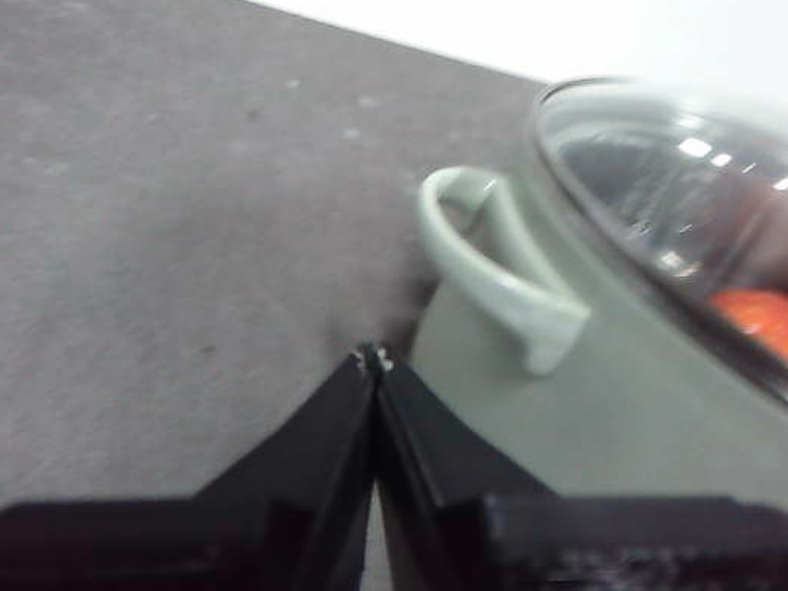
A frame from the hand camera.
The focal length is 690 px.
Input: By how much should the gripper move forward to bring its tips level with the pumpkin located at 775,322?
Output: 14.1 centimeters
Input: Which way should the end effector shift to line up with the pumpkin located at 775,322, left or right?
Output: right
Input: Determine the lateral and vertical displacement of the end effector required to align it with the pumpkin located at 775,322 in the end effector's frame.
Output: right: 16.6 centimeters; down: 6.7 centimeters
